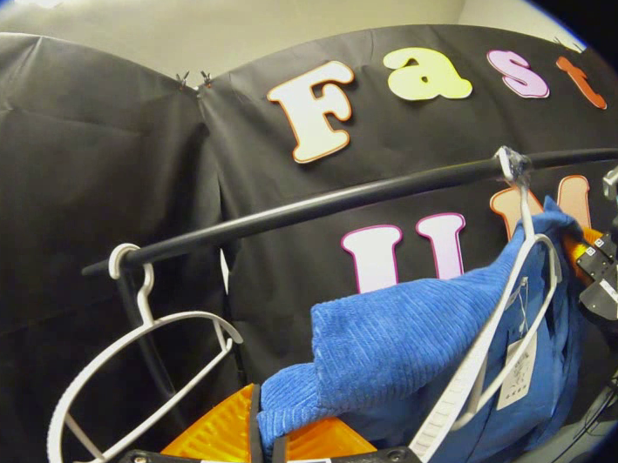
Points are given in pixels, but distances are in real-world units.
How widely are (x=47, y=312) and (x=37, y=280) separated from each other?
0.055 m

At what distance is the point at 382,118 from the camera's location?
693 millimetres

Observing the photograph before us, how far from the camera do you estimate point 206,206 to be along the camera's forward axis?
2.478 feet

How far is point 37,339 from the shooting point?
0.690 ft

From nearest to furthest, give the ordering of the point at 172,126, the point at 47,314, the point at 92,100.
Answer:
the point at 47,314 → the point at 92,100 → the point at 172,126

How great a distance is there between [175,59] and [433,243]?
1.208 m

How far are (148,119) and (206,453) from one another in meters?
0.797

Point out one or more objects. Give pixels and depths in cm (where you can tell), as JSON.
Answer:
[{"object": "paper tag", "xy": [519, 373]}, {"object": "black rail", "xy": [336, 199], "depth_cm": 20.3}, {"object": "blue ribbed garment", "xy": [405, 342]}, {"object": "white hanger", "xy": [492, 351]}]

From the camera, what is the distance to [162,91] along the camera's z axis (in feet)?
2.277

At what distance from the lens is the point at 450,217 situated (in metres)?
0.642

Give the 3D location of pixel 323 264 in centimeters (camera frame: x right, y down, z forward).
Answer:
(4.1, 9.9, 74.6)

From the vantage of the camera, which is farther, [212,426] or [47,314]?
[47,314]

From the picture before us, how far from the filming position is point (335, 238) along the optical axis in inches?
29.18

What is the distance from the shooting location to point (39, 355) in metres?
0.204

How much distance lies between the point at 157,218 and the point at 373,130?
60.4 centimetres

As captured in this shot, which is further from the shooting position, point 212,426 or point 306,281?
point 306,281

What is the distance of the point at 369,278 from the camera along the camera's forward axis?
70.5 cm

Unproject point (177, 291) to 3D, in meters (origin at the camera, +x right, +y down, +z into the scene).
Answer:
(-0.310, 0.158, 0.592)
